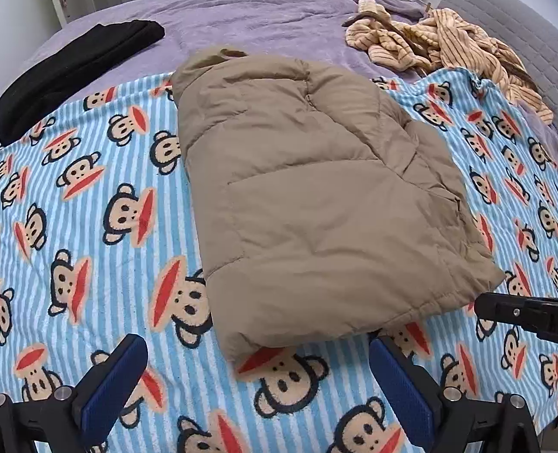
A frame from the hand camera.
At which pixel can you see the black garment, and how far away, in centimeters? (77, 72), 39.2 cm
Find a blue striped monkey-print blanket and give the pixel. (51, 241)
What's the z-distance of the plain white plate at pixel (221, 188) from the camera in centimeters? no plain white plate in this image
